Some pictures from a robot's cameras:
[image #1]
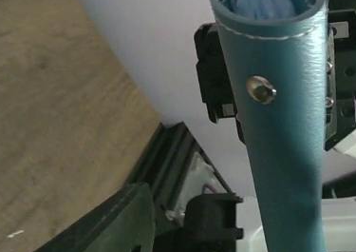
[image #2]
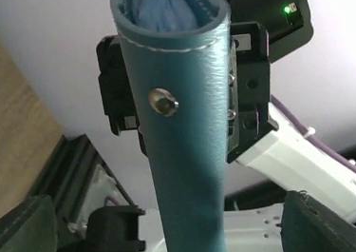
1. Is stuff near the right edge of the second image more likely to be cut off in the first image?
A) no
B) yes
B)
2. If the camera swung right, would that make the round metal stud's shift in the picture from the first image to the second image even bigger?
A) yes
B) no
A)
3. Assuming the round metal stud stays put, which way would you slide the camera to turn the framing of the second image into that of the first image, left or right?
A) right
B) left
B)
